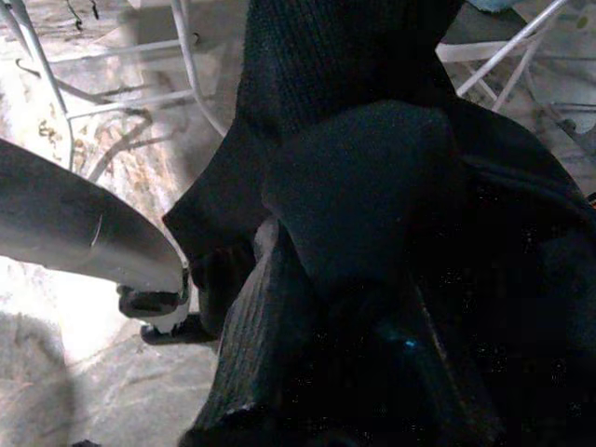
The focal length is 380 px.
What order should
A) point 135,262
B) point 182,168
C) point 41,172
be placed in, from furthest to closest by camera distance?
1. point 182,168
2. point 135,262
3. point 41,172

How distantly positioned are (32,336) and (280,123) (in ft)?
3.172

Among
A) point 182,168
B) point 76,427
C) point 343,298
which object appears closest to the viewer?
point 343,298

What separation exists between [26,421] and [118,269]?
0.591 meters

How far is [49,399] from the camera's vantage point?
765 millimetres

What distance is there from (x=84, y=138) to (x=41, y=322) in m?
0.532

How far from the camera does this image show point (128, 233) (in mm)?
414

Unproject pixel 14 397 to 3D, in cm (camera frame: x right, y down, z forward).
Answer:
(-58.1, 36.8, 75.7)

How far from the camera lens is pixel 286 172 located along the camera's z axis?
63 millimetres

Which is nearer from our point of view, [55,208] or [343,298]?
[343,298]

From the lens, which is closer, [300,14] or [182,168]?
[300,14]

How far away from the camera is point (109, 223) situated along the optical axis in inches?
15.15

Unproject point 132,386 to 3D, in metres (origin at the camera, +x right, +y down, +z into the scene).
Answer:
(-0.352, 0.359, 0.783)

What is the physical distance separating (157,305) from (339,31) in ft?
1.781

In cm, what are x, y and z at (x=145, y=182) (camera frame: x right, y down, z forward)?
(-42.4, -9.7, 103.0)

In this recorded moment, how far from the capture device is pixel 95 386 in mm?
774

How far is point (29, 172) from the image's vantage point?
31.2 cm

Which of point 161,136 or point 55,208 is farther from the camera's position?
point 161,136

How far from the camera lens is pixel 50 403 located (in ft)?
2.498

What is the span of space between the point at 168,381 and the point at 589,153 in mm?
1341

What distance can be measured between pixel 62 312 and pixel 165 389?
0.959ft

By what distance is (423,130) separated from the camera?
5.8 centimetres

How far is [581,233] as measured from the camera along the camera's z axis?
0.084 m
